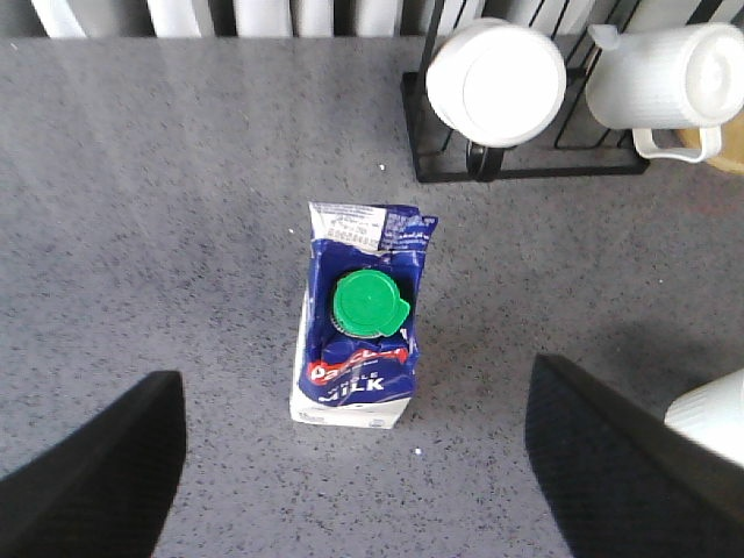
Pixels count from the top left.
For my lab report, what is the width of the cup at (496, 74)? around 10.1 centimeters
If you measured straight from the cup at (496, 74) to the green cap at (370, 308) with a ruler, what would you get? around 22.8 centimeters
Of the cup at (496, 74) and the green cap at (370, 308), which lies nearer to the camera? the green cap
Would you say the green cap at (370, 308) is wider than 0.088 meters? no
